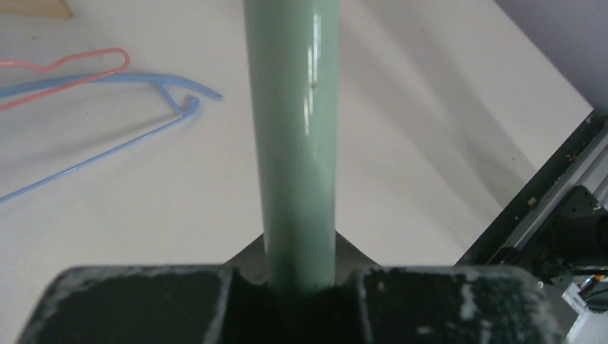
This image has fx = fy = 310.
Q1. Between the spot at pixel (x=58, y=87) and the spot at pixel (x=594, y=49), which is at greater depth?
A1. the spot at pixel (x=594, y=49)

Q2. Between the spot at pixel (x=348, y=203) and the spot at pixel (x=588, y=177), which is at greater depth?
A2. the spot at pixel (x=588, y=177)

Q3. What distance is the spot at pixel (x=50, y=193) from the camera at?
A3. about 0.315 m

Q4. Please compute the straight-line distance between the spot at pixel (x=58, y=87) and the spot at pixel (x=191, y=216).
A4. about 0.212 m

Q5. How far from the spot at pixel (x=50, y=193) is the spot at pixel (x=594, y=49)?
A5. about 0.826 m

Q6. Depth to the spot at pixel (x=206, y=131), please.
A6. about 0.369 m

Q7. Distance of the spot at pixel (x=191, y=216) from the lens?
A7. about 0.339 m

